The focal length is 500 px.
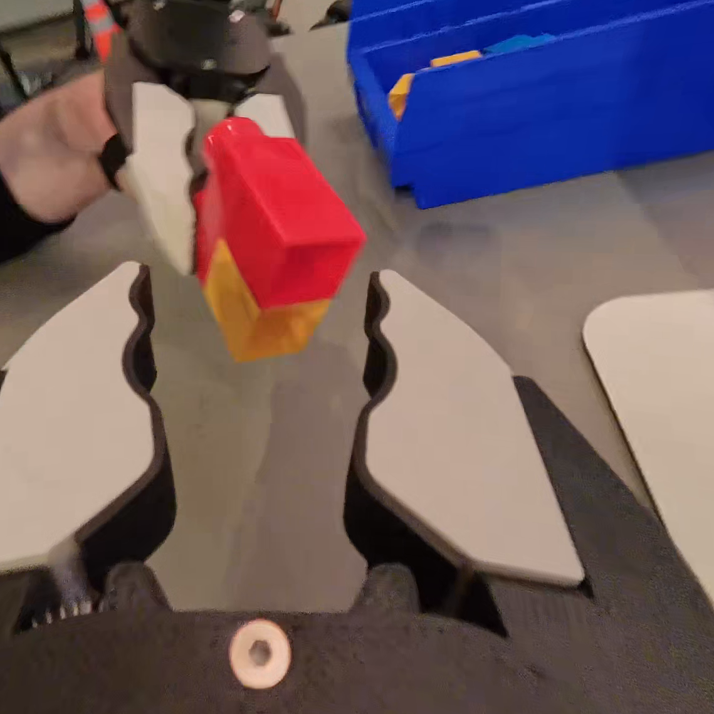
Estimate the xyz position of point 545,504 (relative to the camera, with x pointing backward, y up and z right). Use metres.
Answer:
(-0.078, -0.019, 0.024)

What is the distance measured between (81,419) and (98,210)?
1.373 ft

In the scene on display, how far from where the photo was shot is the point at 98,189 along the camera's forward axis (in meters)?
0.31

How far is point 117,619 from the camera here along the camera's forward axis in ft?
0.17

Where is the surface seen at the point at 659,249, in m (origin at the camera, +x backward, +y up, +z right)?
(-0.315, 0.064, 0.163)

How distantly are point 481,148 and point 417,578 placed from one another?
1.013ft

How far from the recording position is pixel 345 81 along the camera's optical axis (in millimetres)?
524

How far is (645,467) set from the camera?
0.23 metres

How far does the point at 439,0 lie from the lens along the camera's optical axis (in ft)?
1.39

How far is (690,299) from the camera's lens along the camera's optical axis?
28.7 centimetres

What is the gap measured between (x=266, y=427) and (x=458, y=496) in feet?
0.64

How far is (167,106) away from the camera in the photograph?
0.21 metres

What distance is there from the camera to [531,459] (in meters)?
0.08

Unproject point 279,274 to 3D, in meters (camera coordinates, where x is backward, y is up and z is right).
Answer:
(-0.155, 0.027, -0.025)

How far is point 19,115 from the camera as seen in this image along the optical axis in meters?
0.28
